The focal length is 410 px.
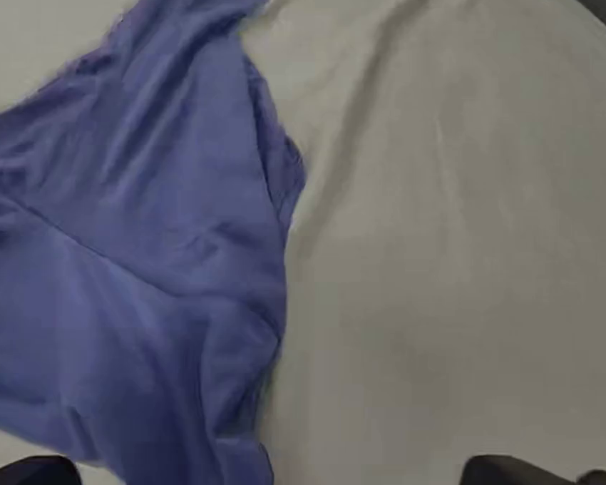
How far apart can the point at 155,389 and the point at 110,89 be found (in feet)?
0.739

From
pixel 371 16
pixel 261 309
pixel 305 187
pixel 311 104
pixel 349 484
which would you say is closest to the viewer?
pixel 349 484

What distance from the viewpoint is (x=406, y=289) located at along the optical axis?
198mm

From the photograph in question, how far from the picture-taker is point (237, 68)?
29.4 cm

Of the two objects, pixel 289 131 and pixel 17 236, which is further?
pixel 289 131

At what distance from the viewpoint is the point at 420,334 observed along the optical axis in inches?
7.24

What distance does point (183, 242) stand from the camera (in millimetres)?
201

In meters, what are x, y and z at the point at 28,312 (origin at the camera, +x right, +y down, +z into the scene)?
(-0.138, 0.033, 0.171)

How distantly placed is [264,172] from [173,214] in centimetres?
5.8

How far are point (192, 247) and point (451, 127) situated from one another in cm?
20.5

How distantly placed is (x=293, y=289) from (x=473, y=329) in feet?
0.300

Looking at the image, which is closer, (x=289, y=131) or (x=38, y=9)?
(x=289, y=131)

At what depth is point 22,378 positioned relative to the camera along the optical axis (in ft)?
0.490

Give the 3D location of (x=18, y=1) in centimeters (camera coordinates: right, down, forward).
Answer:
(-42.5, -38.9, 45.5)

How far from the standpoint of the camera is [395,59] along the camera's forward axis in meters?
0.336

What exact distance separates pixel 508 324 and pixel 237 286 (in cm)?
13.9

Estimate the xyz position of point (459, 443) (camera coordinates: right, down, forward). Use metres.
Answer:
(0.070, 0.086, 0.155)

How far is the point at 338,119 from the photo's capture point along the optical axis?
0.898 ft

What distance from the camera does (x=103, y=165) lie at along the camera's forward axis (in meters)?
0.225

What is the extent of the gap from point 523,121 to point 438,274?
0.192m

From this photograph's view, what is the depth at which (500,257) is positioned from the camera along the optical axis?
8.49 inches

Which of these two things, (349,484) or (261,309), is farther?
(261,309)

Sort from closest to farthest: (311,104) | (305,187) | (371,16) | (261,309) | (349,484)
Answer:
1. (349,484)
2. (261,309)
3. (305,187)
4. (311,104)
5. (371,16)
